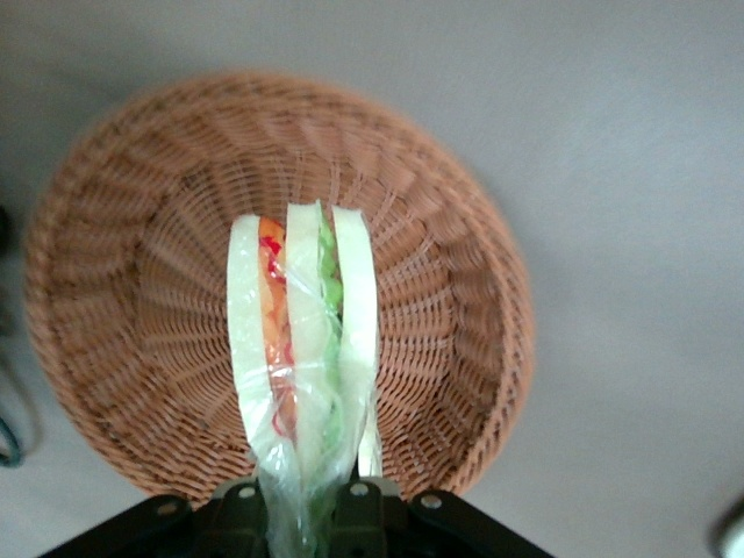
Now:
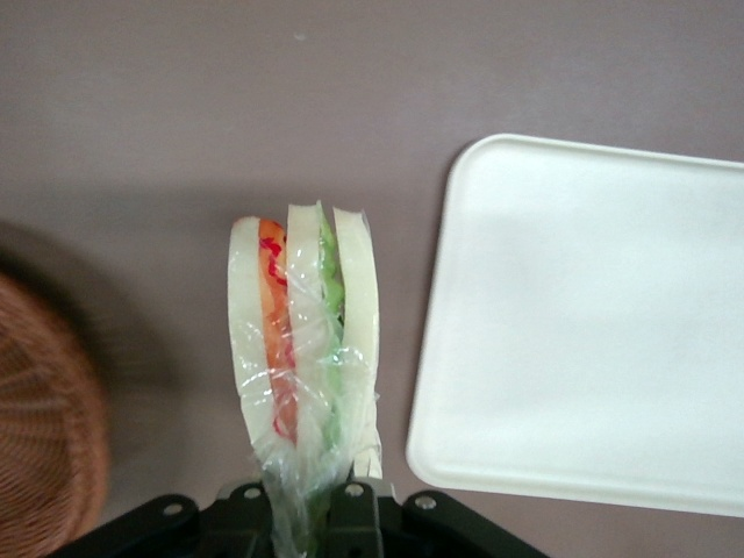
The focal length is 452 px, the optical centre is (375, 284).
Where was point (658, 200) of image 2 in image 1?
out of view
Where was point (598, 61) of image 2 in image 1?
out of view
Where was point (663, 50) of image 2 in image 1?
out of view
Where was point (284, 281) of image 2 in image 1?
moved
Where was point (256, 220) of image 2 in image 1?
moved
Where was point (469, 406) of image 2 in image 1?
out of view
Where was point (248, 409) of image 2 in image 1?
moved
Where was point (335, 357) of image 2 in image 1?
moved
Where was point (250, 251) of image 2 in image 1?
moved
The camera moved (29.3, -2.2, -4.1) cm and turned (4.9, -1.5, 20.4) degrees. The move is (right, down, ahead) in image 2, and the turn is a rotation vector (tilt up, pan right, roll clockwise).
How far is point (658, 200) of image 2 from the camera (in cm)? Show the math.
Same point in image 1: out of view, so can't triangulate
Estimated depth ≈ 30.2 cm
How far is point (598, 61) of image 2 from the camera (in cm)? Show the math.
Same point in image 1: out of view, so can't triangulate
Estimated depth ≈ 28.0 cm
